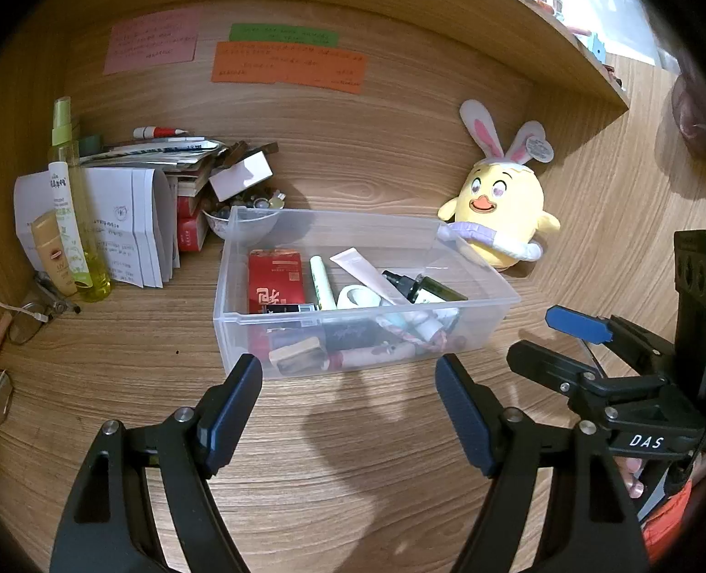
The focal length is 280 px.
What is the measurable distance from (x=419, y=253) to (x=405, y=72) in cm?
27.3

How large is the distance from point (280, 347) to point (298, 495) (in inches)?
3.95

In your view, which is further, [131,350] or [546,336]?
[546,336]

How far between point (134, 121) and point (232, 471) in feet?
1.408

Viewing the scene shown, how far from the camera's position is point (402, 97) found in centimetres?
34.4

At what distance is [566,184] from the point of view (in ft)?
1.105

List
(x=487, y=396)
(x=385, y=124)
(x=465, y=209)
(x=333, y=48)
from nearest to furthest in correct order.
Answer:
(x=487, y=396)
(x=333, y=48)
(x=385, y=124)
(x=465, y=209)

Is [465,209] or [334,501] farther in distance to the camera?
[465,209]

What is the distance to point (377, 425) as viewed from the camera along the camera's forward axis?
19.2 centimetres

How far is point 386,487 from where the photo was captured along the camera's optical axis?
5.99 inches

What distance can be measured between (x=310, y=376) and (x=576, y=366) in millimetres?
188

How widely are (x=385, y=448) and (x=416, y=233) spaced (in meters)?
0.256

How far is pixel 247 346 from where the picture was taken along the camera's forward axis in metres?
0.168

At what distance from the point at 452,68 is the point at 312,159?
272 millimetres

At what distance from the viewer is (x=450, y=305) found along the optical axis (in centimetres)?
20.3

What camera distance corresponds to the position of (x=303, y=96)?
313 millimetres

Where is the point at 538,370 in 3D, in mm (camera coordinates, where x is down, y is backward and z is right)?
(43, -116, 94)

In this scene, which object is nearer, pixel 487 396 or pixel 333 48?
pixel 487 396

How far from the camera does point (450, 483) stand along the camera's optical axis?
158mm

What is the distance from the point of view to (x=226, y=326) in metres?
0.150

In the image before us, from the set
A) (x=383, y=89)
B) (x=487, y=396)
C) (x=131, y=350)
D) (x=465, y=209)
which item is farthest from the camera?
(x=465, y=209)

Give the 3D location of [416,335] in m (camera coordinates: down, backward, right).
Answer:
(0.039, -0.217, 0.051)

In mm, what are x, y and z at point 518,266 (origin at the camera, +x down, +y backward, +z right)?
(-36, -457, 307)
